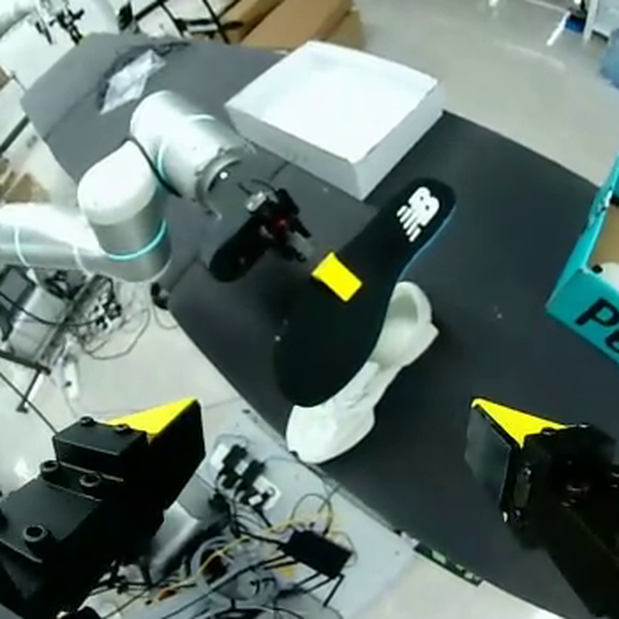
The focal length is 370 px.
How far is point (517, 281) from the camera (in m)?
0.568
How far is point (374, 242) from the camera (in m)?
0.350
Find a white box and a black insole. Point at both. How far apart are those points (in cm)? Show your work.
White box: at (341, 113), depth: about 79.9 cm
Black insole: at (328, 334), depth: about 33.0 cm
Offset across the image: about 42.0 cm
Depth offset = 79.9 - 33.0 = 46.9 cm
Total distance = sqrt(offset across the image^2 + depth offset^2) = sqrt(42.0^2 + 46.9^2) = 63.0 cm
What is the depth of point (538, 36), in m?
1.984
